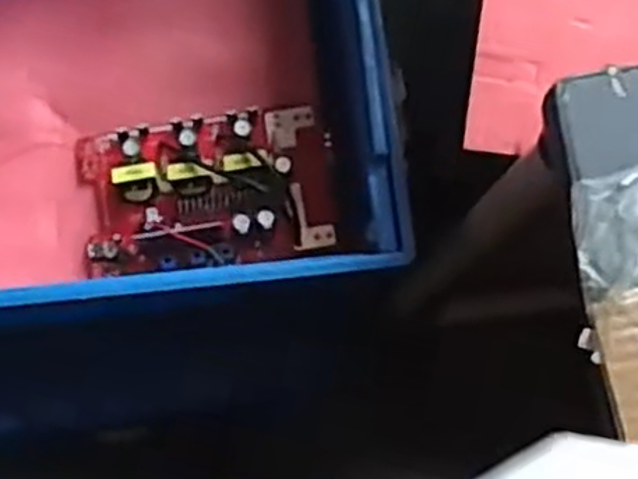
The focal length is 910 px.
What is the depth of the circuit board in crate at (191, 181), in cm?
74.1
